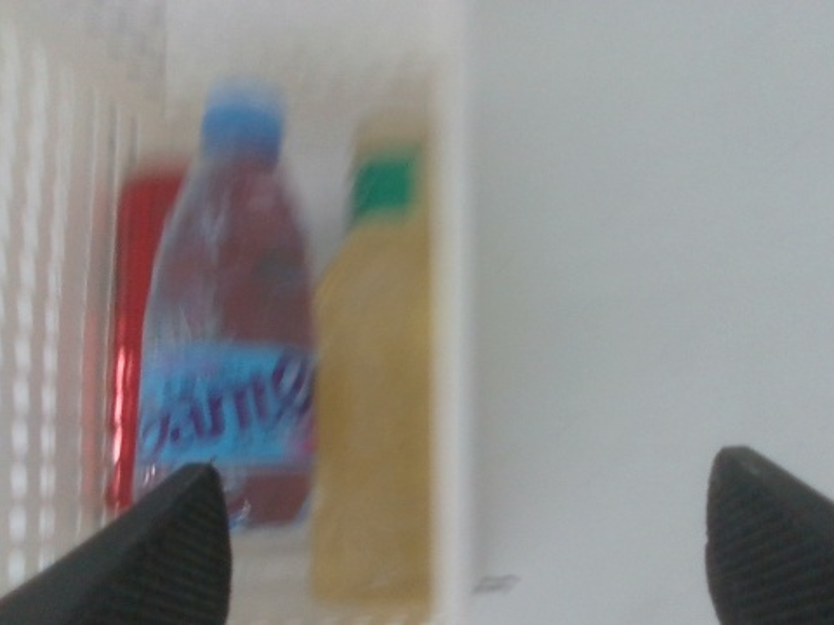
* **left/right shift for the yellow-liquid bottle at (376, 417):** Left 2.7 cm.
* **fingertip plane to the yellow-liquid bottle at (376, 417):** 15.0 cm.
